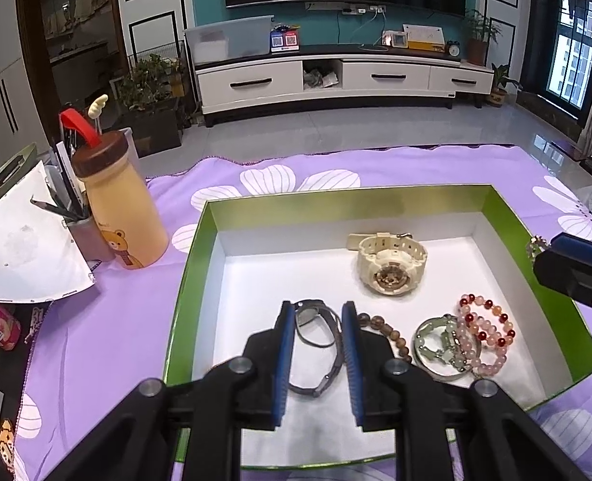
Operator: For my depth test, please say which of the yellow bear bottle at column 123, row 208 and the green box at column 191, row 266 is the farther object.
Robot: yellow bear bottle
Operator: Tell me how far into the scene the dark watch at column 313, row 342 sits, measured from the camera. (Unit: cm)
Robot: 22.7
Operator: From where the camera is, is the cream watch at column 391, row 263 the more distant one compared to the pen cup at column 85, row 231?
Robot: No
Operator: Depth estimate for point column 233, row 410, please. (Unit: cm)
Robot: 6.6
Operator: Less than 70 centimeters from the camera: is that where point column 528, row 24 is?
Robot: No
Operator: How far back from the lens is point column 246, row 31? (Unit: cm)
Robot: 130.5
